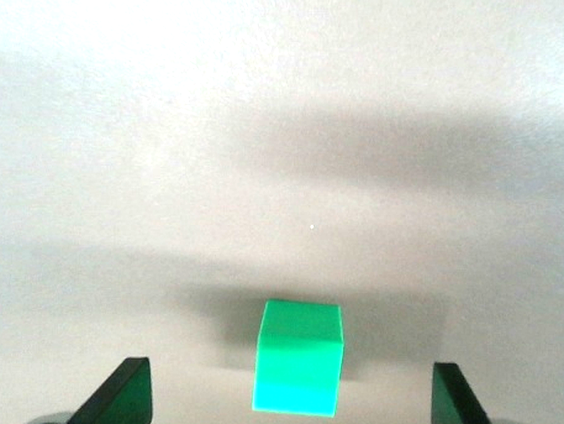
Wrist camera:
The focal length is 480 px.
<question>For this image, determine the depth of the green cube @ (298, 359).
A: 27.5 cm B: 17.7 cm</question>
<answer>B: 17.7 cm</answer>
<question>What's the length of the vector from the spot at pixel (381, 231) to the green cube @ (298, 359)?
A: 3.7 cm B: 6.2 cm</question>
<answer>B: 6.2 cm</answer>
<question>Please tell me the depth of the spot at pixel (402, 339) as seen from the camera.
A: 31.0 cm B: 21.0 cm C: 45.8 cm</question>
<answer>B: 21.0 cm</answer>
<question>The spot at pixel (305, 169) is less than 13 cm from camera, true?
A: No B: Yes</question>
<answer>A: No</answer>
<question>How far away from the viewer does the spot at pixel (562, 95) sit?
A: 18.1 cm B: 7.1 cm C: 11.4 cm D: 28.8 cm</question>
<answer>A: 18.1 cm</answer>
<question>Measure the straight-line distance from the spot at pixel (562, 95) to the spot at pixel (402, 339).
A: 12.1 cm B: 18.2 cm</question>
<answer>A: 12.1 cm</answer>
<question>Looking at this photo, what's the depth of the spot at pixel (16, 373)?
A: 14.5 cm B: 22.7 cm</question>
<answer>B: 22.7 cm</answer>
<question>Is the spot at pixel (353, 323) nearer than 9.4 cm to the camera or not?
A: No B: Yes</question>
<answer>A: No</answer>
